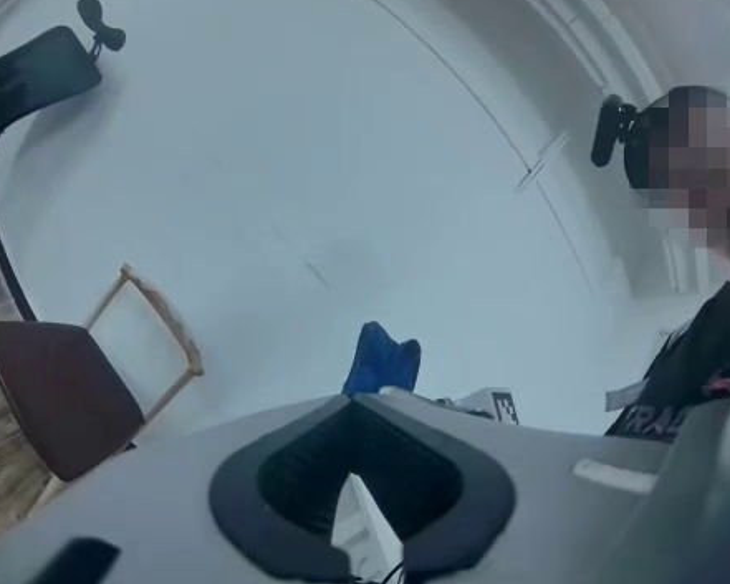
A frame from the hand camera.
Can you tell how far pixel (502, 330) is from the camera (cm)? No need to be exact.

99

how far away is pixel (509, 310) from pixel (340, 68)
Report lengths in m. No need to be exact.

1.22

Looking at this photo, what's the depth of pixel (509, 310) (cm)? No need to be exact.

100

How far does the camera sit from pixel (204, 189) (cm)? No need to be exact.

69

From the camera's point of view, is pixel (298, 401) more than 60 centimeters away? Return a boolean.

True

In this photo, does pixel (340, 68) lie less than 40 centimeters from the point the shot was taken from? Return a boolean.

False

